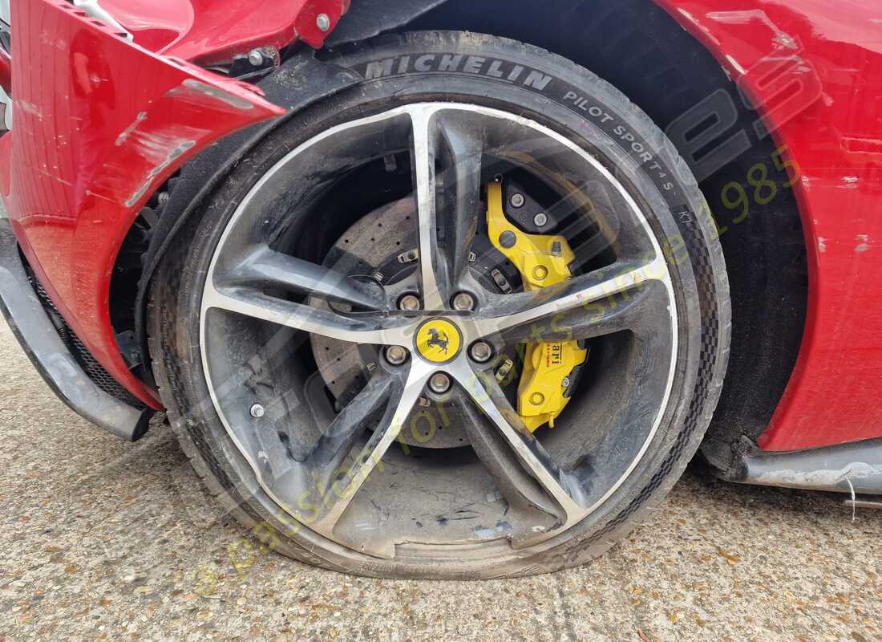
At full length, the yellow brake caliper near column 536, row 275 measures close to 32 cm.
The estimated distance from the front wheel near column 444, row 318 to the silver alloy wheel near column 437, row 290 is 4 cm.
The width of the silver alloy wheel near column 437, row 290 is 53 cm.
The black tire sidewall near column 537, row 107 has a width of 63 cm.
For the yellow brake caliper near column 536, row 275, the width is 10 cm.
